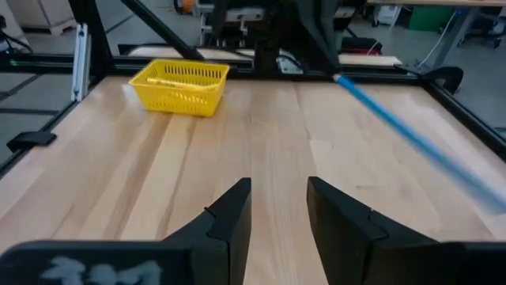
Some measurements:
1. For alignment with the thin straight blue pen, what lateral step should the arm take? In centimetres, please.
right by 30.0
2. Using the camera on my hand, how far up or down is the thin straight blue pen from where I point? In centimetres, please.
down by 12.8
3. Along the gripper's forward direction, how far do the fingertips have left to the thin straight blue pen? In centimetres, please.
20.2
